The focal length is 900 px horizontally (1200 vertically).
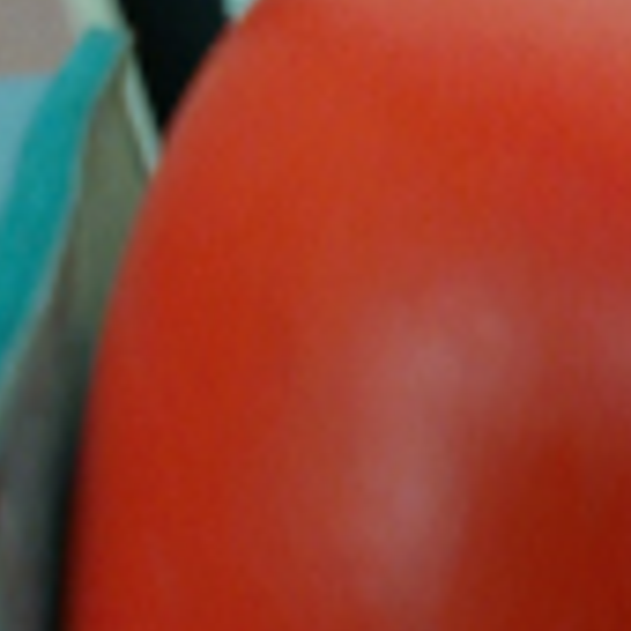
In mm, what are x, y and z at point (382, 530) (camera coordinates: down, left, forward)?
(8, -3, 44)

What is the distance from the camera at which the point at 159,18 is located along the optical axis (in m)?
0.150

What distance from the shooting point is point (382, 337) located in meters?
0.045

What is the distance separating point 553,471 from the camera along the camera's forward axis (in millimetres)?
43

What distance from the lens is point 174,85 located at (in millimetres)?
153

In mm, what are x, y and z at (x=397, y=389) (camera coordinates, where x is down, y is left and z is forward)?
(3, -4, 45)

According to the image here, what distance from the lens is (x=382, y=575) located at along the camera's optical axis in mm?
44

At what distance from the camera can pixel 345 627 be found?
0.044m

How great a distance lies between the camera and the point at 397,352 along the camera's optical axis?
1.76 inches

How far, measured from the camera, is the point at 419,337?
0.146 ft

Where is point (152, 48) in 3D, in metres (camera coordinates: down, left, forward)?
(-0.032, 0.026, 0.152)

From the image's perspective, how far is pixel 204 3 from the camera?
5.88 inches
